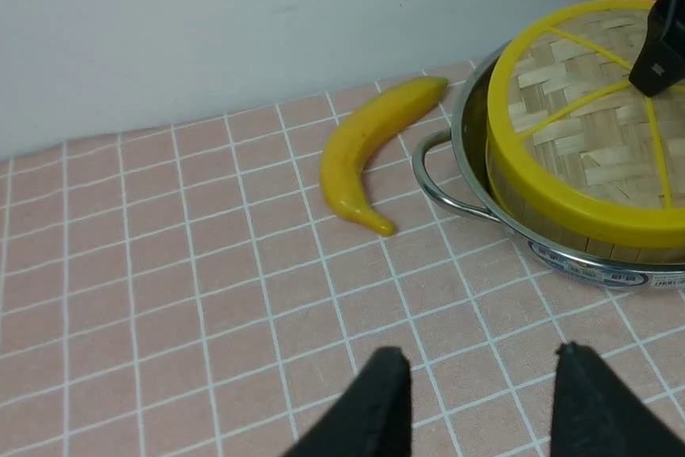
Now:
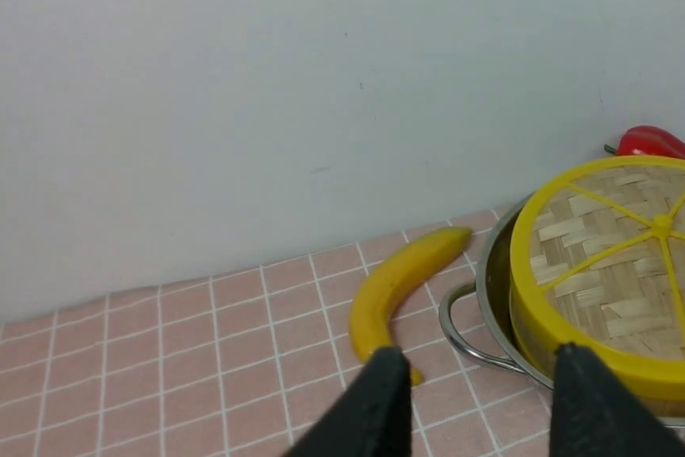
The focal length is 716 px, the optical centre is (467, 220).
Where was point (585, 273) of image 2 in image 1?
[565, 120]
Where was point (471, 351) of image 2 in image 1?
[446, 199]
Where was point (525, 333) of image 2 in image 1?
[501, 182]
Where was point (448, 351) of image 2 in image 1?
[423, 203]
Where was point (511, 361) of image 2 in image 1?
[487, 210]
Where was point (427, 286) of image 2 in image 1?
[400, 138]
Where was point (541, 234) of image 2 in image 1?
[521, 80]
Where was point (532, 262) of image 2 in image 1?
[511, 110]
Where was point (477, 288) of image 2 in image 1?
[453, 137]
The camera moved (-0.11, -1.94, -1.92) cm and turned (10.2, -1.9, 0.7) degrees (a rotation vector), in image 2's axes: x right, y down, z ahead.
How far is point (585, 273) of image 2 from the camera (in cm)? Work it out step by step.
In image 1: (565, 120)
Lens distortion: small
Corrected for the turn = (565, 120) rotated by (-10.2, 1.9, -0.7) degrees = (588, 247)
Disparity in y = 247 − 273 = -26 px
Pixels from centre = 247 − 220 = 27 px
Depth = (focal length × move down − pixels from centre × move ahead) ÷ disparity = (716 × (-1.94) − 27 × (-1.92)) ÷ (-26) = (-1389.04 − (-51.84)) ÷ (-26) = -1337.2 ÷ (-26) = 51.4 cm
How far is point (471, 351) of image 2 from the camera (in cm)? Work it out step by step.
In image 1: (446, 199)
Lens distortion: small
Corrected for the turn = (446, 199) rotated by (-10.2, 1.9, -0.7) degrees = (470, 327)
Disparity in y = 327 − 351 = -24 px
Pixels from centre = 327 − 220 = 107 px
Depth = (focal length × move down − pixels from centre × move ahead) ÷ disparity = (716 × (-1.94) − 107 × (-1.92)) ÷ (-24) = (-1389.04 − (-205.44)) ÷ (-24) = -1183.6 ÷ (-24) = 49.3 cm
